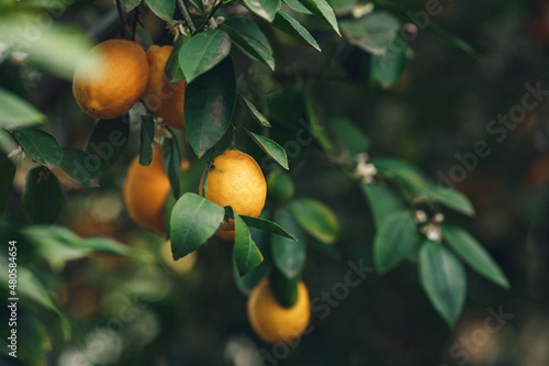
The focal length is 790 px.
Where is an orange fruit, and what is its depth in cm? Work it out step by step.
Position in the image: (147, 191)
Edges: (146, 228), (154, 147)
Size in the image = sqrt((154 - 146)^2 + (228 - 147)^2) = 81 px
True size ≈ 7.7 cm
Depth = focal length * true size / size in the image = 790 * 7.7 / 81 = 75.1 cm
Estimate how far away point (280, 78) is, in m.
0.875
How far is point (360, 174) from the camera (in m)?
0.874
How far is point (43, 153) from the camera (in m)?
0.569
